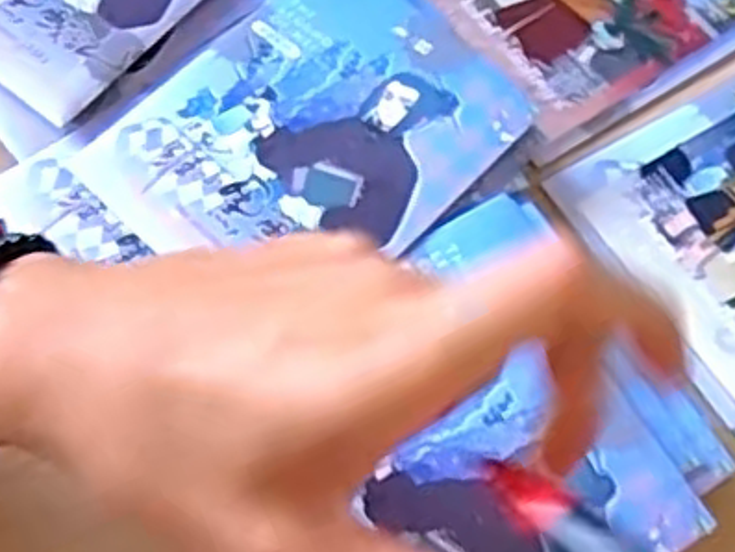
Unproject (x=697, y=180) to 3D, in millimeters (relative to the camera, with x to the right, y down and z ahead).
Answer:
(124, -39, 439)

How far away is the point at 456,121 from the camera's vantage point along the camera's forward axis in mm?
407

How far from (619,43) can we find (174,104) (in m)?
0.19

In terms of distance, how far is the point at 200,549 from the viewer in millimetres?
252

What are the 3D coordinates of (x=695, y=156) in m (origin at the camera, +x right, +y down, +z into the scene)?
(0.125, -0.049, 0.442)

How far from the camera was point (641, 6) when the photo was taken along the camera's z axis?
0.46 meters

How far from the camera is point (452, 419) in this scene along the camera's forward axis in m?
0.36

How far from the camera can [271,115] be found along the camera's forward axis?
397mm

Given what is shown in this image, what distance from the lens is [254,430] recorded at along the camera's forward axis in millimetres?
246

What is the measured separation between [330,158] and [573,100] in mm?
112

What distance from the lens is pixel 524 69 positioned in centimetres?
45.2

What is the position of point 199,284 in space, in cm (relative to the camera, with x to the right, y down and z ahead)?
(-4.3, 0.2, 26.6)

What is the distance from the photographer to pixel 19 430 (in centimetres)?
26.0

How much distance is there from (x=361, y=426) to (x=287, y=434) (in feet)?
0.06

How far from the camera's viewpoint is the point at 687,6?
18.36 inches
